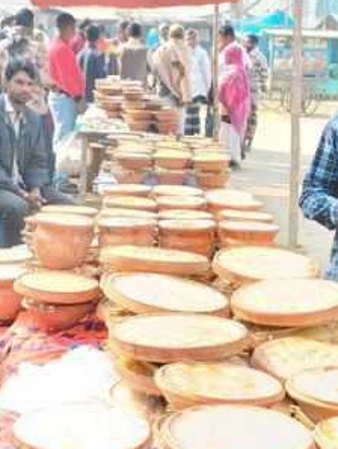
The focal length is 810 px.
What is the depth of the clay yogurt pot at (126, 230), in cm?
264.6
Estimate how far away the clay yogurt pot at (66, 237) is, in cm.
259.2
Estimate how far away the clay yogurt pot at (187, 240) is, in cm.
266.8
